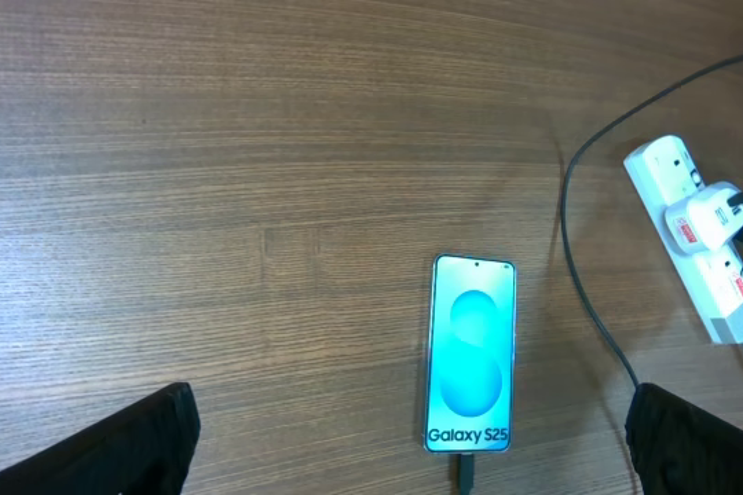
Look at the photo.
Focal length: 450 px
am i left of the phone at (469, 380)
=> yes
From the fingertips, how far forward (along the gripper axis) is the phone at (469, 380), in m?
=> about 0.189m
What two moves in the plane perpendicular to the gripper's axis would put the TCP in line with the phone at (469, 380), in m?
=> right by 0.039m, down by 0.166m
